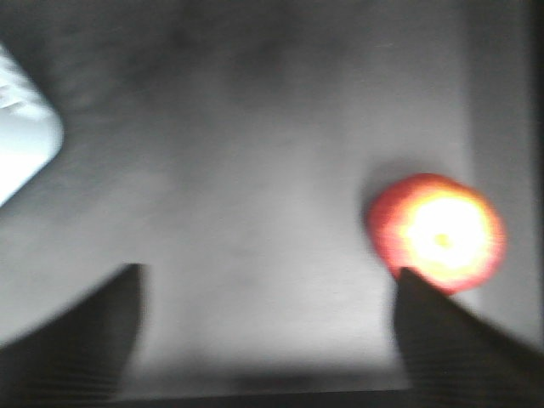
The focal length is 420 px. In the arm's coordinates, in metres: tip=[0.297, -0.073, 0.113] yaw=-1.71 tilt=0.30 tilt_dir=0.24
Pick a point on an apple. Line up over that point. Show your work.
Apple: at (431, 225)
Going straight down, the gripper lands at: (299, 206)
Gap right in the image ~ 0.081 m
Gap up in the image ~ 0.000 m
Image right, in the arm's axes = (cos(yaw), sin(yaw)) = (cos(-1.71), sin(-1.71)) = (-0.139, -0.990)
Image up, in the arm's axes = (-sin(yaw), cos(yaw)) = (0.990, -0.139)
Move = gap right * image right + gap up * image up = 0.081 * (-0.139, -0.990) + 0.000 * (0.990, -0.139) = (-0.011, -0.080) m
Target = tip + move = (0.297, -0.073) + (-0.011, -0.080) = (0.286, -0.153) m
Distance to move = sqrt((-0.011)**2 + (-0.080)**2) = 0.081 m
Lined up to begin with (within 0.02 m)? 0.081 >= 0.02, so no
